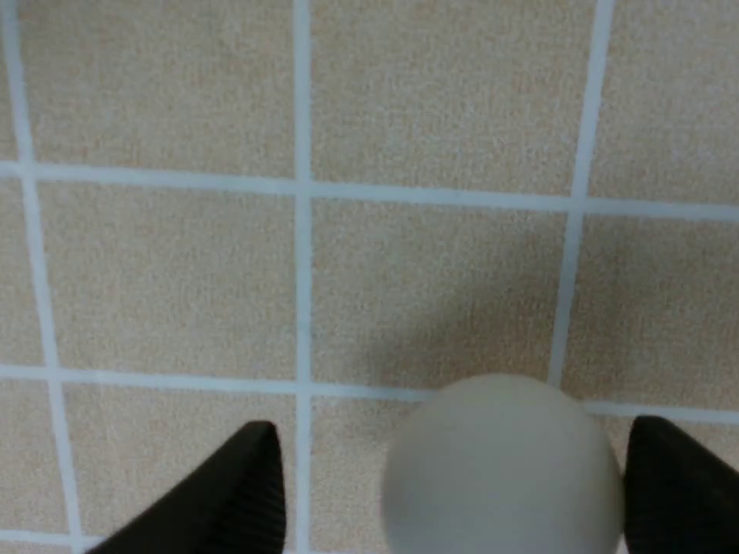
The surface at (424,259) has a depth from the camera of 12.7 centimetres.
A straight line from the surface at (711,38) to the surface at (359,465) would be 10.1 centimetres long.
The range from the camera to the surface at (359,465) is 14.2 centimetres.
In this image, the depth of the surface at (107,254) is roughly 13.2 centimetres.
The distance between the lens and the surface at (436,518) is 10.5 centimetres.
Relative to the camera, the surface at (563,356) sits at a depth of 13.0 centimetres.
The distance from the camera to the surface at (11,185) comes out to 12.9 centimetres.
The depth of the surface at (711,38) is 11.0 centimetres.
